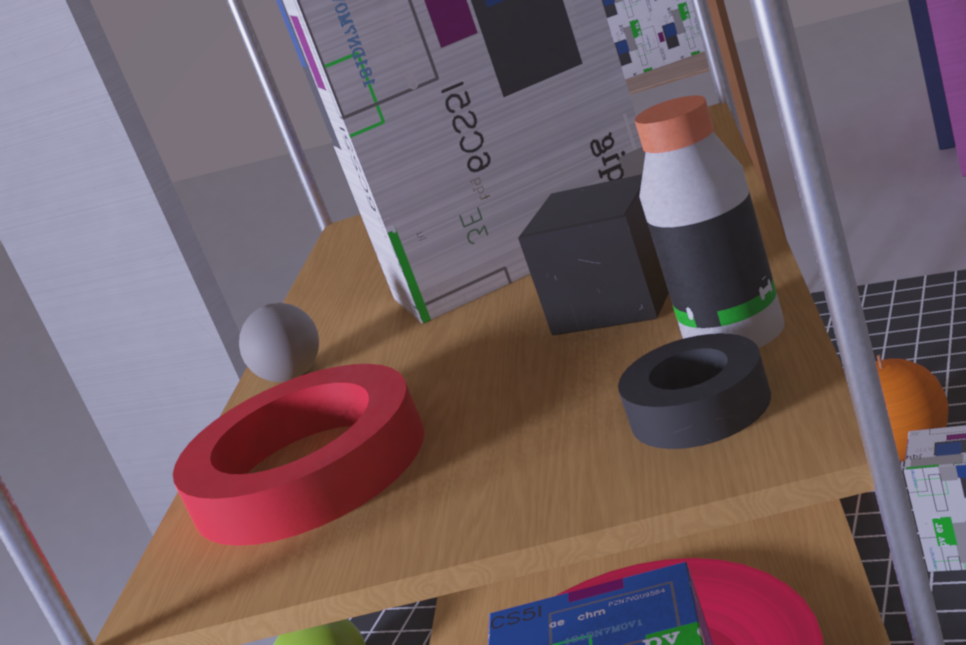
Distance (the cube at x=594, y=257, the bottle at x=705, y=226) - 8.7 cm
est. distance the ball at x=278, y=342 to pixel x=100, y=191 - 152.9 cm
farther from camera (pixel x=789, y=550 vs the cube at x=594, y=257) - pixel x=789, y=550
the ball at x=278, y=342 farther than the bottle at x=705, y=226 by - 14.6 cm
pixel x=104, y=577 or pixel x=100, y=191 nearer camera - pixel x=100, y=191
